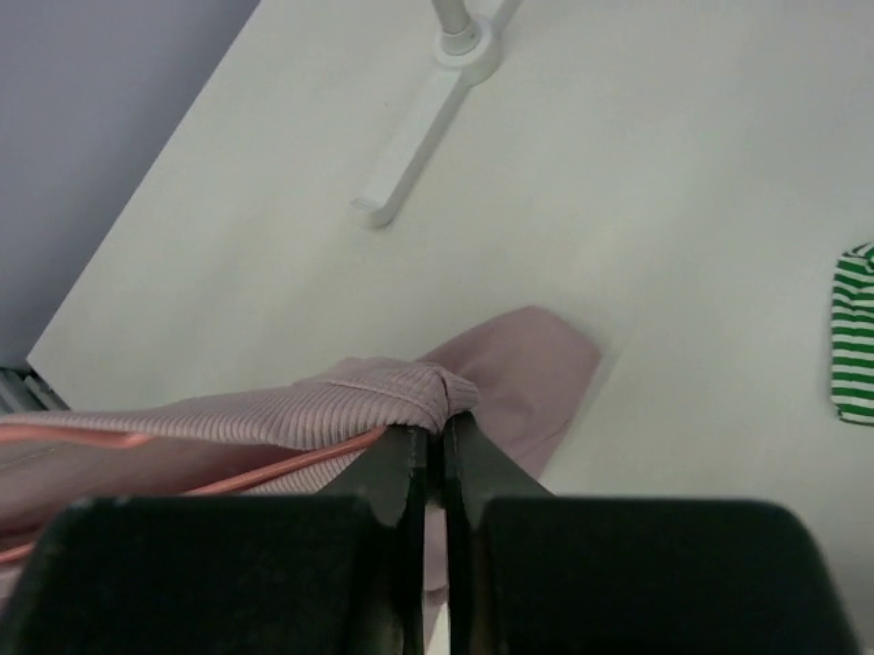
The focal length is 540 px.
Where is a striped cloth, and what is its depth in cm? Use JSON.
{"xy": [854, 276], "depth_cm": 33.6}
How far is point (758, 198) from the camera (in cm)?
37.1
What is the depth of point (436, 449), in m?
0.104
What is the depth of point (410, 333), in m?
0.436
